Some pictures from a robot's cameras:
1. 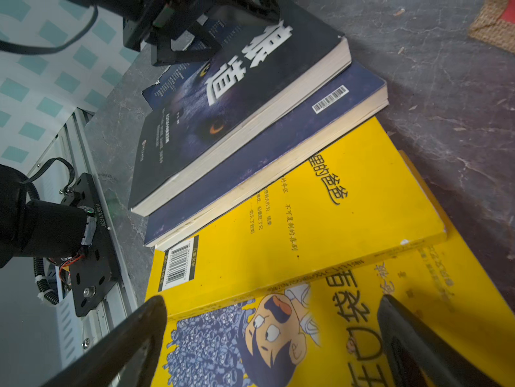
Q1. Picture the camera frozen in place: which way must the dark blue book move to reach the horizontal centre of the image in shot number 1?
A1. Left

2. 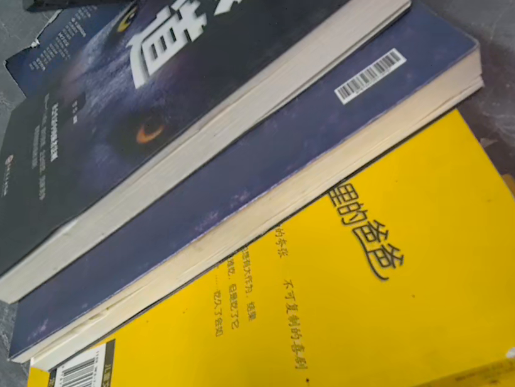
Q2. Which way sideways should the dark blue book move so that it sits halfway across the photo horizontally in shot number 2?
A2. Left

